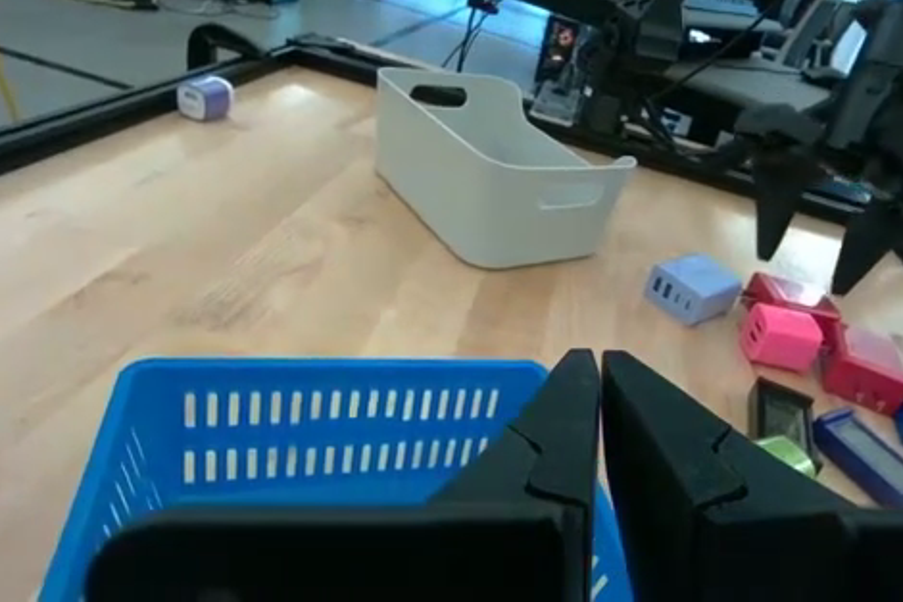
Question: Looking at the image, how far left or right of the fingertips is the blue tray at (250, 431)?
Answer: Left by 119mm

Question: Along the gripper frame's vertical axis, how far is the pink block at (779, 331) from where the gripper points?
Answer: Down by 127mm

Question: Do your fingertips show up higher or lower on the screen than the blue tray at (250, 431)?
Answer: Higher

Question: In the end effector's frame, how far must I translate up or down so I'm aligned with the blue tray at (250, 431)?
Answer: Down by 84mm

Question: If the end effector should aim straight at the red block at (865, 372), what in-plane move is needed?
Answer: Right by 200mm / down by 148mm

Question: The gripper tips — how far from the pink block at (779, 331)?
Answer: 334mm

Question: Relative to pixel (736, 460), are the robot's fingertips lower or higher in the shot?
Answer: Higher

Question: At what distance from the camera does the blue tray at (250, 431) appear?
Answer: 233mm

